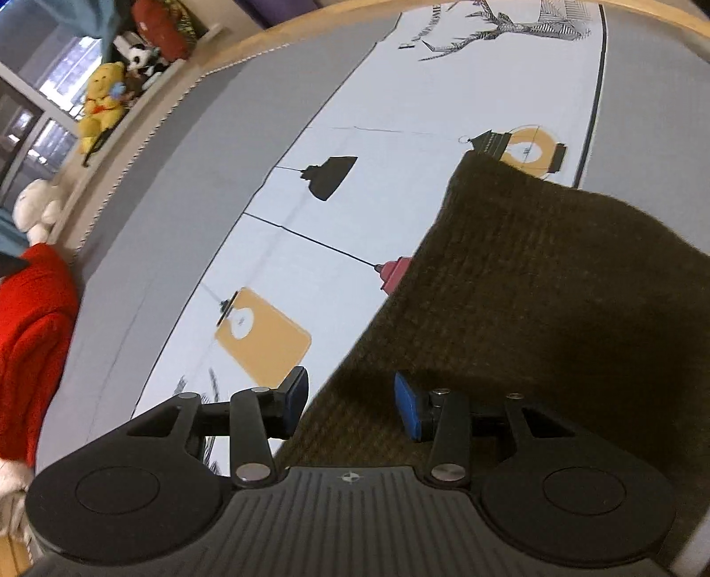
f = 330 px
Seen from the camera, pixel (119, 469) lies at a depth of 4.9 centimeters.
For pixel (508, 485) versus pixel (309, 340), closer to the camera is pixel (508, 485).
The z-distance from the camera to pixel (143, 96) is 87.3 centimeters.
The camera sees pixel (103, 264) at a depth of 64.4 centimeters.
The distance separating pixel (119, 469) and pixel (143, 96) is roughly 133.7 centimeters.
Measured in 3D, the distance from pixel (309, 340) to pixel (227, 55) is 105.2 centimeters.
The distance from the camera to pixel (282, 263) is 30.6 centimeters.
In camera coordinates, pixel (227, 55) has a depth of 81.0 centimeters.
